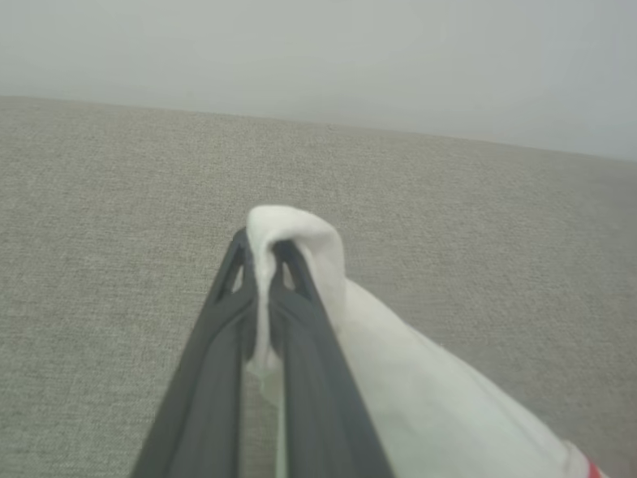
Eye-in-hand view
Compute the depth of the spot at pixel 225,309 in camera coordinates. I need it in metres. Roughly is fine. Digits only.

0.08

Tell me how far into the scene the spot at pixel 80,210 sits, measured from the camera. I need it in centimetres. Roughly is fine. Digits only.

23

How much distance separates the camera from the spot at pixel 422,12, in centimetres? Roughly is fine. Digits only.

48

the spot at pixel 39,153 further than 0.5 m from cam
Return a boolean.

false

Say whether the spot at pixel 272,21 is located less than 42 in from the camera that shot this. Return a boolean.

true

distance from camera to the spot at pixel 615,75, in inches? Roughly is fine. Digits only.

22

